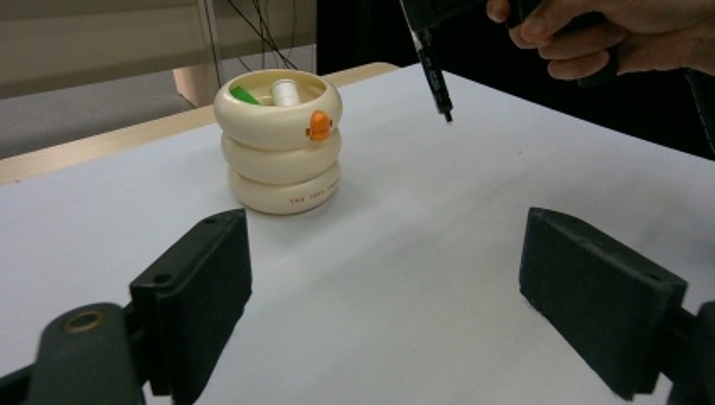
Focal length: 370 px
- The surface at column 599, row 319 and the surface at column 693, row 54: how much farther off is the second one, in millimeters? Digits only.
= 153
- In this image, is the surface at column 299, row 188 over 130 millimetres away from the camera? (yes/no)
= yes
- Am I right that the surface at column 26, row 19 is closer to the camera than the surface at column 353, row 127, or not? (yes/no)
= no
